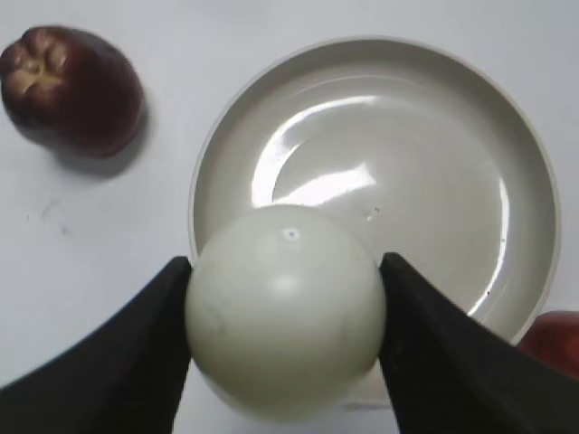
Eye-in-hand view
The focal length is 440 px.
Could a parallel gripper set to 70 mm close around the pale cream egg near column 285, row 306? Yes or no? Yes
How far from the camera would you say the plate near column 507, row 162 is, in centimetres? 26.0 cm
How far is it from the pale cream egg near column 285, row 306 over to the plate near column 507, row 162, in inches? 8.4 in
